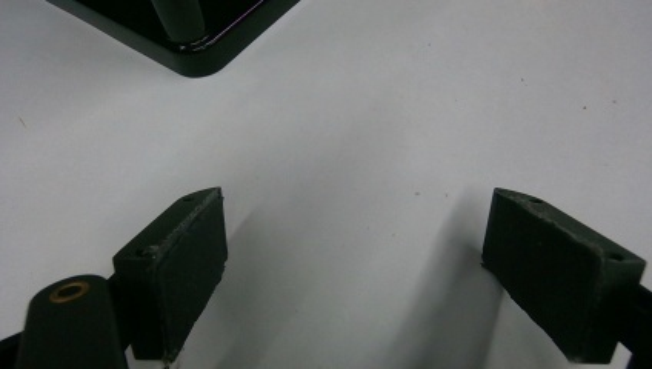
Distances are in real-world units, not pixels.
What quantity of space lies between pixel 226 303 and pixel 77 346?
2.31 inches

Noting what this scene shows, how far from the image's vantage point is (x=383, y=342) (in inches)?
3.79

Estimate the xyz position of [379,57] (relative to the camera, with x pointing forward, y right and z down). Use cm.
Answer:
(14.8, 2.3, -5.6)

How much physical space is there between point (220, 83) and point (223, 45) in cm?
1.6

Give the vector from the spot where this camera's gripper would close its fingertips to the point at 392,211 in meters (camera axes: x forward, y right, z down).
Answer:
(0.001, 0.013, 0.002)

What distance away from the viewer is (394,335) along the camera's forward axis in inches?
3.82

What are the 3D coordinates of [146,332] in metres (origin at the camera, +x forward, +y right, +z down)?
(0.061, -0.033, 0.027)

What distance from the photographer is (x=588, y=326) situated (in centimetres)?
6.1

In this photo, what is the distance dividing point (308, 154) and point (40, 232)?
0.094 m

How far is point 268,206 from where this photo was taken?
11.5cm

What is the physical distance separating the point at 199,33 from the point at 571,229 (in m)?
0.135

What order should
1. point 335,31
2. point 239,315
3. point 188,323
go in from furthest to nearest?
point 335,31 → point 239,315 → point 188,323

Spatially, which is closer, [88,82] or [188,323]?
[188,323]

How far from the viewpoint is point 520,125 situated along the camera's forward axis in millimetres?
131

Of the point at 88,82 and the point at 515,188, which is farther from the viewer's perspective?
the point at 88,82

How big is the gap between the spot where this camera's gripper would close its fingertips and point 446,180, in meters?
0.036

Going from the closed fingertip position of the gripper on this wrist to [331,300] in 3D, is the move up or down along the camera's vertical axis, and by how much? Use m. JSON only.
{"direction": "down", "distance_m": 0.028}

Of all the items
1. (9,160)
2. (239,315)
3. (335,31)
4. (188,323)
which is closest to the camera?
(188,323)

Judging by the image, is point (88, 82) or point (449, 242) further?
point (88, 82)

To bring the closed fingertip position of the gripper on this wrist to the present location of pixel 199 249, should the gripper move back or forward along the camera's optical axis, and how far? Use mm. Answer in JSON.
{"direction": "back", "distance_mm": 40}

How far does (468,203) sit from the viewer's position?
116 mm

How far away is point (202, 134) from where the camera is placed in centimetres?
12.9

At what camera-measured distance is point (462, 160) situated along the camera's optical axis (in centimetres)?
12.4

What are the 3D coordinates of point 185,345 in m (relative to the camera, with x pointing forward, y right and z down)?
(0.096, -0.041, 0.046)

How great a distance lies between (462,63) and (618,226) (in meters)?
0.085

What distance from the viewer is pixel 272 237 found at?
4.34 inches

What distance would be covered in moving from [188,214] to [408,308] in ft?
0.226
